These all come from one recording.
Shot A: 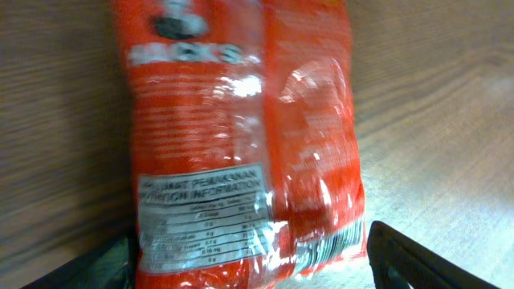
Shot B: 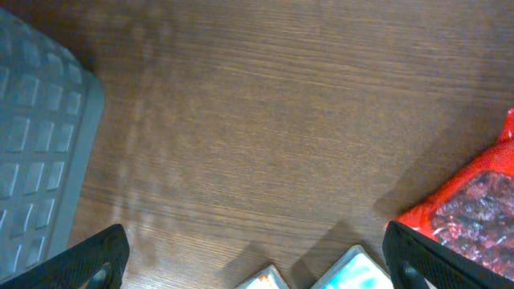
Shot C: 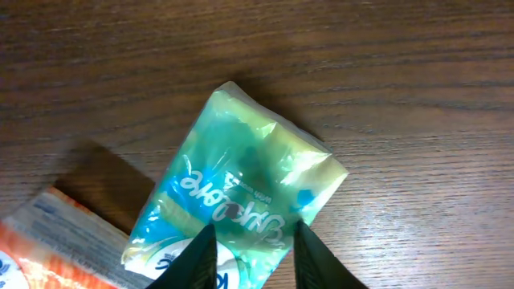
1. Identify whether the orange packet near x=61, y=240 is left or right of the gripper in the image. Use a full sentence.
In the photo, the orange packet near x=61, y=240 is found to the left of the gripper.
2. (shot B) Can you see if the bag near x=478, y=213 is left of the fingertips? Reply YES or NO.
NO
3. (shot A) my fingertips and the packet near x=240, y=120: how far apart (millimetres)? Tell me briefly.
Distance from the fingertips to the packet near x=240, y=120: 43 mm.
